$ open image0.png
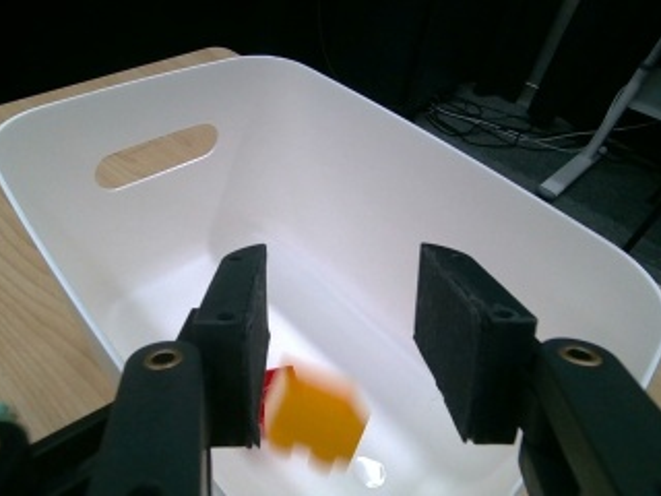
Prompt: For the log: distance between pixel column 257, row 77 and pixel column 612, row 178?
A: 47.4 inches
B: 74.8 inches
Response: B

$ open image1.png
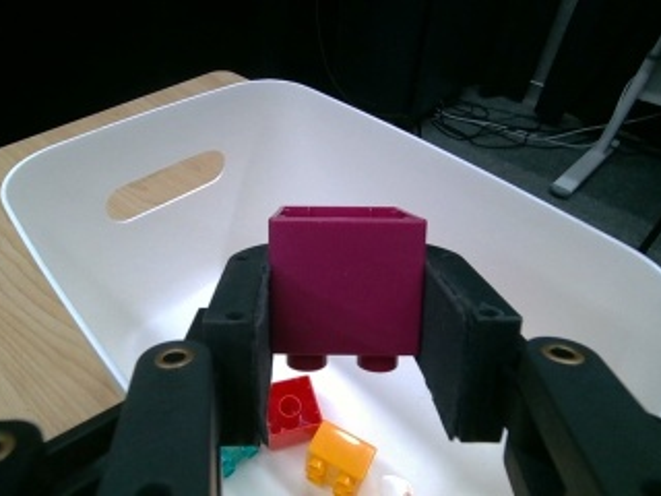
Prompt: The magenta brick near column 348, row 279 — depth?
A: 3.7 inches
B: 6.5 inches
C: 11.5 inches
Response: A

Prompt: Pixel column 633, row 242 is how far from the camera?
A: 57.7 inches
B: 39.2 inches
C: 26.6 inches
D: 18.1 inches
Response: A

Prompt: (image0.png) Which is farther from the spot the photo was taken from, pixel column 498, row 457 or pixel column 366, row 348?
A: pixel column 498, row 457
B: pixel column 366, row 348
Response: B

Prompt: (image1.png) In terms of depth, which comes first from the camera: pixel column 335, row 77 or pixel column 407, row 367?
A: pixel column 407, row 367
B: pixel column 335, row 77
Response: A

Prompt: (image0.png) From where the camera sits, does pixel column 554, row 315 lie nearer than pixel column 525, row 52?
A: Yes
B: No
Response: A

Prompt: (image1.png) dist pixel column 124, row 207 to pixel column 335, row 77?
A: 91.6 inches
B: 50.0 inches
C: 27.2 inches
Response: B

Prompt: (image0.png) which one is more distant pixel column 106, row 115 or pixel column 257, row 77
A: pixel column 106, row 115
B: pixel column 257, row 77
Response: B

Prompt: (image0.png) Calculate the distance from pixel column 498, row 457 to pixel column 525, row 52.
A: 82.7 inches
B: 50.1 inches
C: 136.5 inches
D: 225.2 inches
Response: A

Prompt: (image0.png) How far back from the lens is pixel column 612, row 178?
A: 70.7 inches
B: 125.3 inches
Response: A

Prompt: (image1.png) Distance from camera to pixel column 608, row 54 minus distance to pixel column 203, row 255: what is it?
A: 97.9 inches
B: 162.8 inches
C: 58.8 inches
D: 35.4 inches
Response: C

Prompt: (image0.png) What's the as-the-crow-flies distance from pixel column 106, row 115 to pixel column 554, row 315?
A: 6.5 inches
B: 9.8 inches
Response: B

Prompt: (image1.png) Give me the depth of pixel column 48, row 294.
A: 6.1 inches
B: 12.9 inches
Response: B

